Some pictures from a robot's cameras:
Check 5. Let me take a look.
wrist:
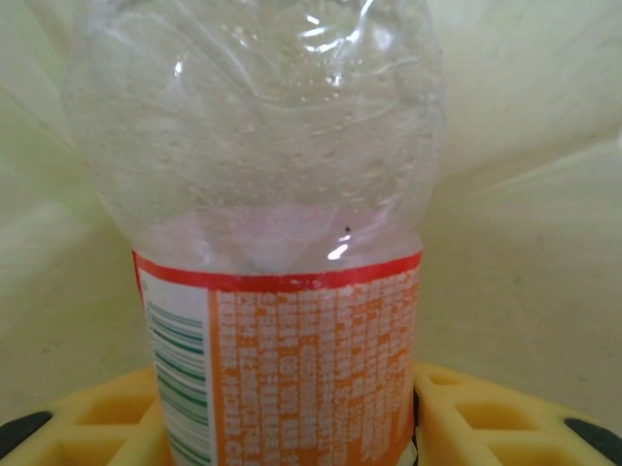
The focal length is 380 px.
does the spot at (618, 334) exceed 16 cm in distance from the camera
No.

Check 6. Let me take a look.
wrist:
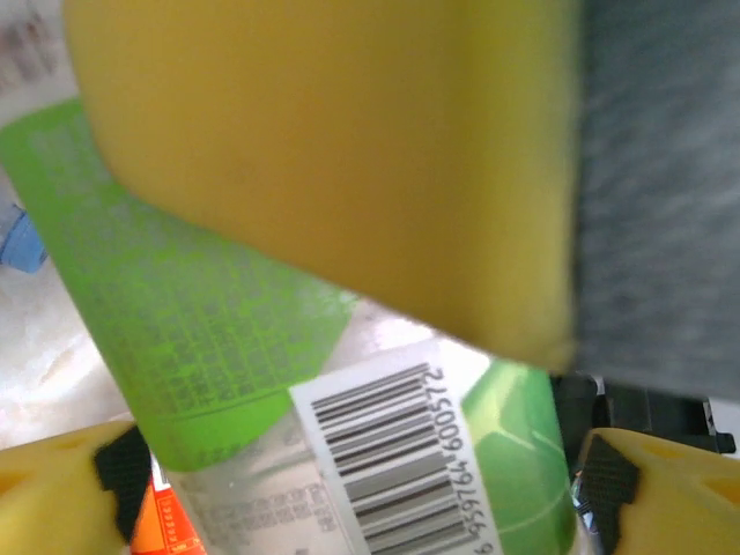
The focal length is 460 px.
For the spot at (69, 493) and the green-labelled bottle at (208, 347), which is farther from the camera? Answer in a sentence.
That would be the spot at (69, 493).

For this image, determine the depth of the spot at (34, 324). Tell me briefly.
Somewhere near 24.7 cm.

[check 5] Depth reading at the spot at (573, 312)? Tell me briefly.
About 13.5 cm.

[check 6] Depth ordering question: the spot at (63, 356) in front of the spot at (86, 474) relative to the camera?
No.

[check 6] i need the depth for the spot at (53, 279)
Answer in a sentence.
It's about 26.0 cm away.

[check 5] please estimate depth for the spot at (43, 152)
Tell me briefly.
Close to 14.4 cm.

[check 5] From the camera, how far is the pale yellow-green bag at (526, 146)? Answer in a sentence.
I'd say 11.4 cm.

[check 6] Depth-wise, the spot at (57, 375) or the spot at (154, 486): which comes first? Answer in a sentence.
The spot at (154, 486) is nearer.

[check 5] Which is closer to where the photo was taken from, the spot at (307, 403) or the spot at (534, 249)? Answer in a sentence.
That's the spot at (307, 403).

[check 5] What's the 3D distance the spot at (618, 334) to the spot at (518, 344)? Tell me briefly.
About 4.9 cm.

